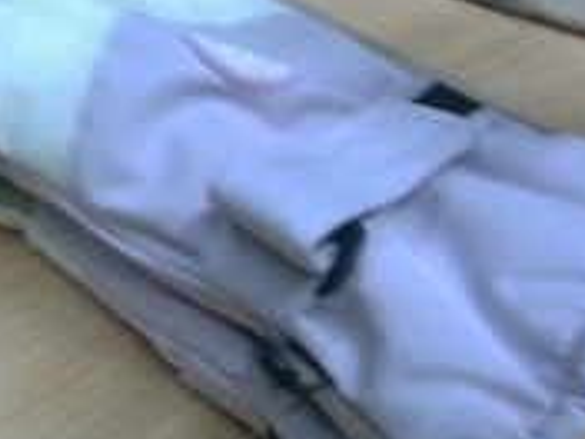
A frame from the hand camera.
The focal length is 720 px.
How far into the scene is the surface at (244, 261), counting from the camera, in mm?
Looks like 149 millimeters.

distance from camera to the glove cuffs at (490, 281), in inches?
6 inches, roughly.

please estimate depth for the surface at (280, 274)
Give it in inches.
It's about 6 inches away.

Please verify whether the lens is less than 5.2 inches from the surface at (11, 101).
no

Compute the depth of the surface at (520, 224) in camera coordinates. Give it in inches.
The depth is 6 inches.

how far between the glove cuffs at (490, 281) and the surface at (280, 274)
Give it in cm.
My estimate is 4 centimeters.

